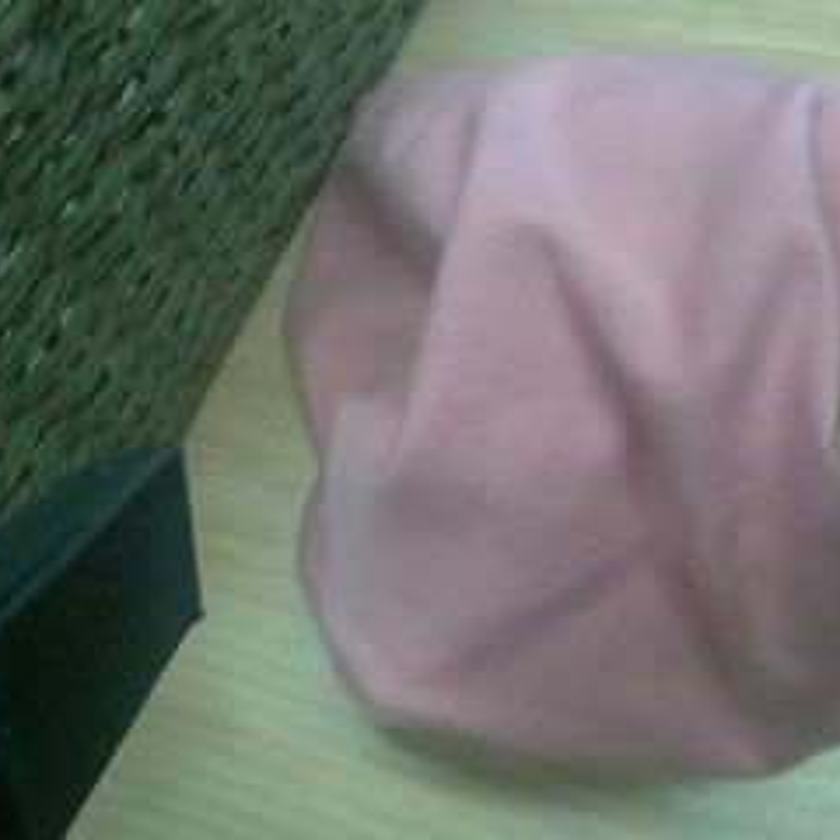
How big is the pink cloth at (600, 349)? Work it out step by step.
True size ≈ 12.6 cm
Edges: (540, 755), (643, 59)
Apparent size = √((643 − 540)² + (755 − 59)²) = 704 px
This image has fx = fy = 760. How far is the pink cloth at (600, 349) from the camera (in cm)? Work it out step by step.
Depth = focal length × true size ÷ apparent size = 760 × 12.6 ÷ 704 = 13.6 cm
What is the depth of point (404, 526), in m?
0.124
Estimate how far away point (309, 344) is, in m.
0.217
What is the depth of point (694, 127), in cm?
12.8
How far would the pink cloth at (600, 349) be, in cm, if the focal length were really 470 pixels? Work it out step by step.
Depth = focal length × true size ÷ apparent size = 470 × 12.6 ÷ 704 = 8.4 cm
